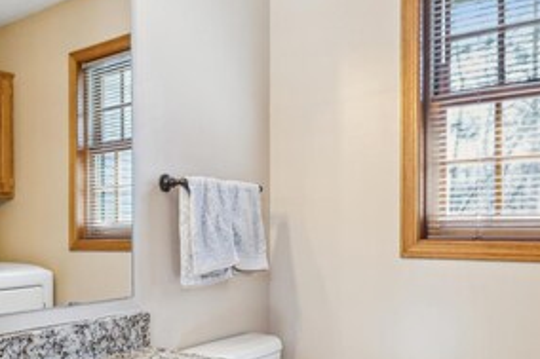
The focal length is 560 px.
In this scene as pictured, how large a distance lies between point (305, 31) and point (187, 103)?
710 millimetres

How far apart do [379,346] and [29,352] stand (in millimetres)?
1337

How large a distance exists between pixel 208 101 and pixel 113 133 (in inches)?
20.1

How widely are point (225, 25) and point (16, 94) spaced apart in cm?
101

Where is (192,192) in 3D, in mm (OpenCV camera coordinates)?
(-248, 44, 1748)

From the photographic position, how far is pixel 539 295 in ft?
6.25

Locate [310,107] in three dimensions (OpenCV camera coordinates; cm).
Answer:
(15, -28, 232)

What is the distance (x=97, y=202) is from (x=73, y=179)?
3.9 inches

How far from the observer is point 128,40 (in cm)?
163

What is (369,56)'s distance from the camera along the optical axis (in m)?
2.22

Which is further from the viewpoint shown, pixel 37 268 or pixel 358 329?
pixel 358 329

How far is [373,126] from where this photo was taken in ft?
7.18

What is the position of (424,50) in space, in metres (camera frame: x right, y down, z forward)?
(0.53, -0.45, 2.18)

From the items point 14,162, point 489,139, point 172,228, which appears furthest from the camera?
point 489,139

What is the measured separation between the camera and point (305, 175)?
7.58ft

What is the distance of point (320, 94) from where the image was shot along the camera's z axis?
2.30 meters

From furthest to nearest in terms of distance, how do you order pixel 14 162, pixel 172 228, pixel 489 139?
pixel 489 139
pixel 172 228
pixel 14 162

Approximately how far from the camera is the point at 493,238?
6.61 feet

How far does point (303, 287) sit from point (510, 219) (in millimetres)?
770

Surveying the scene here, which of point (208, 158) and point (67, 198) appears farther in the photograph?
point (208, 158)

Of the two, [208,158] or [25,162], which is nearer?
[25,162]

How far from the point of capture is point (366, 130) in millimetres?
2202

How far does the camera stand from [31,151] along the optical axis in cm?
131
